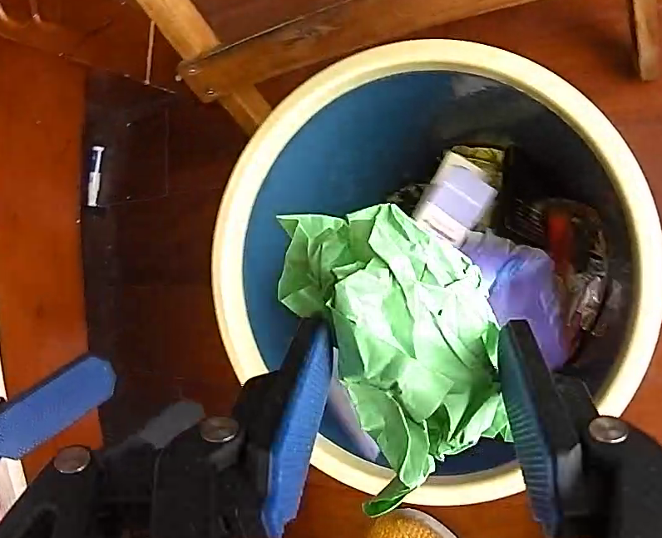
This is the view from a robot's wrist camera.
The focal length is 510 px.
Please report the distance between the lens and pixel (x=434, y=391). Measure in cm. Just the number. 11.6
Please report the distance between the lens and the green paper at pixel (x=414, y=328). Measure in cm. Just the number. 11.9
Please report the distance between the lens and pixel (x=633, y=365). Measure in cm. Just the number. 22.0
